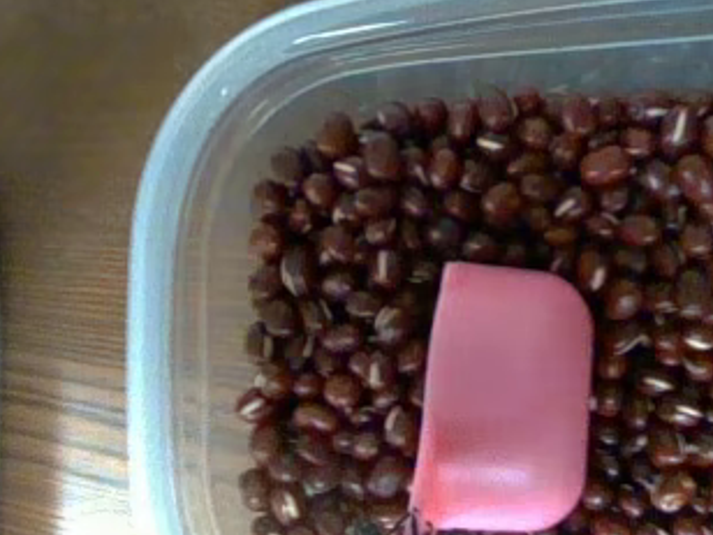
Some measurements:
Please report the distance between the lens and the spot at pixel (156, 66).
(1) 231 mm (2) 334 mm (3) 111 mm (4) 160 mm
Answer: (1) 231 mm
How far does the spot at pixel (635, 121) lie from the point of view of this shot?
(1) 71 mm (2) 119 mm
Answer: (2) 119 mm
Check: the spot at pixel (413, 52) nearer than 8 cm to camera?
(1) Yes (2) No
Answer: (2) No
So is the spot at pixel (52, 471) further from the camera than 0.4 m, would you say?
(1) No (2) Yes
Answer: (1) No
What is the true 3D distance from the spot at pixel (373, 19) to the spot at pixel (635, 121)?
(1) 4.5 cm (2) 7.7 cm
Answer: (1) 4.5 cm
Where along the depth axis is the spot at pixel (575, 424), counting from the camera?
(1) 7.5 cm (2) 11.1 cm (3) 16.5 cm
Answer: (2) 11.1 cm
